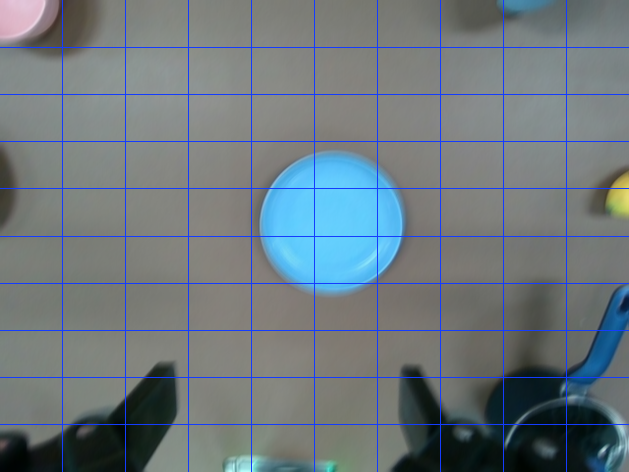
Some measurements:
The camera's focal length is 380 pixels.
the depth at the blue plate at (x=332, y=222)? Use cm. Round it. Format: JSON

{"answer_cm": 54}

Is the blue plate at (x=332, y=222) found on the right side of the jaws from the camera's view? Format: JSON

{"answer": true}

